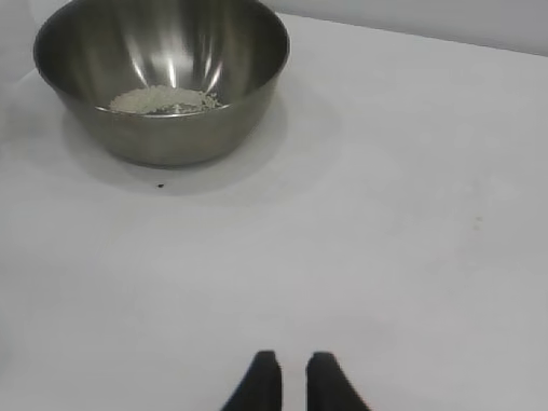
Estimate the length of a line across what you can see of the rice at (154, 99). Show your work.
Physical size ≈ 9.9 cm
Opposite edges: (112, 101), (216, 98)
Size in pixels = √((216 - 112)² + (101 - 98)²) = 104 px
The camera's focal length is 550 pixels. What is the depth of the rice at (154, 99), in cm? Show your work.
Depth = focal length · physical size / size in pixels = 550 · 9.9 / 104 = 52.4 cm
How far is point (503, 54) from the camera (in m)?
0.651
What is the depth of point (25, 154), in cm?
48.9
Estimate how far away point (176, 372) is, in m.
0.361
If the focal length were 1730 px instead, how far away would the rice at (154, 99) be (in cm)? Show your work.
Depth = focal length · physical size / size in pixels = 1730 · 9.9 / 104 = 164.7 cm
